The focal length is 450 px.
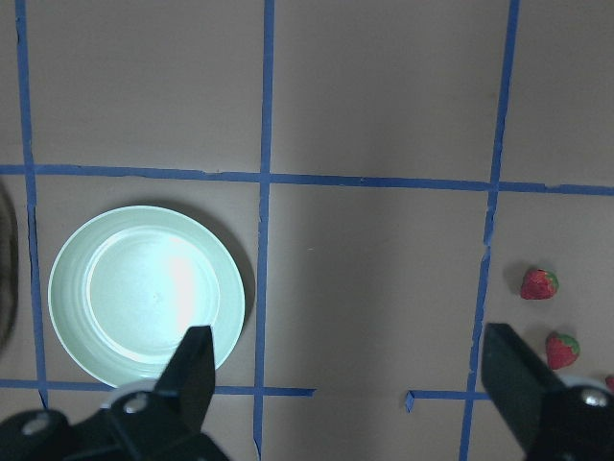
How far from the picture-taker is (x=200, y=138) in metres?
0.450

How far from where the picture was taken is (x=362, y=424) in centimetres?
50.8

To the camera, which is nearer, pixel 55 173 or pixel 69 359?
pixel 55 173

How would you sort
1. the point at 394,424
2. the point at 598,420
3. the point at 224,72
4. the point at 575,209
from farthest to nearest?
the point at 394,424
the point at 575,209
the point at 224,72
the point at 598,420

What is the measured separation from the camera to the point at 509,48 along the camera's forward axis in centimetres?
44.2

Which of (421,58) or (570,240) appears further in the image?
(570,240)

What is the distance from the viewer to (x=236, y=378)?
0.494 m

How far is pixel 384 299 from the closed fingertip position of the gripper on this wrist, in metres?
0.332

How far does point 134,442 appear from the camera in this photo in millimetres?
88

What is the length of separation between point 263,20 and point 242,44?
0.030 meters

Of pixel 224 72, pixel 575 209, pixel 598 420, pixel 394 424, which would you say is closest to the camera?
pixel 598 420

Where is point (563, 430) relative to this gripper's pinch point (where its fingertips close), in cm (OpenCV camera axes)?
(3.9, 0.2, -6.8)

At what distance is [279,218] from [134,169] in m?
0.154

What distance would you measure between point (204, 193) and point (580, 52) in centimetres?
40.2

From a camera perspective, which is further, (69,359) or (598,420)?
(69,359)

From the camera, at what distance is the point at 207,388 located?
138mm

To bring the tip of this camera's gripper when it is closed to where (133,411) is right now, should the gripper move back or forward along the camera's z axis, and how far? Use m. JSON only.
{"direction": "back", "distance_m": 0.062}

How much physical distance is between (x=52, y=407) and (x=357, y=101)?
0.469 metres

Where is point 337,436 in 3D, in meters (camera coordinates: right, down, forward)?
(0.026, 0.236, 0.510)

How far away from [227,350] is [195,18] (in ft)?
1.085

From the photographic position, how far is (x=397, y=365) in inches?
19.54

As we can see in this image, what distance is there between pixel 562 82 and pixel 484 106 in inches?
3.19

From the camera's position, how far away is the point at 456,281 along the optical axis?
1.580 ft

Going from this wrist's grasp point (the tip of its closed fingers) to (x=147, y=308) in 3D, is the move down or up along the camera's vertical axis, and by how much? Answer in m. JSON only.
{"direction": "down", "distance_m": 0.046}

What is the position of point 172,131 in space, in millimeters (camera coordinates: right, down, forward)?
(-142, -97, 448)

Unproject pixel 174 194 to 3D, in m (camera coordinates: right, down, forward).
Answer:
(-0.144, -0.035, 0.459)

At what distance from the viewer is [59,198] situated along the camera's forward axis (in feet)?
1.498
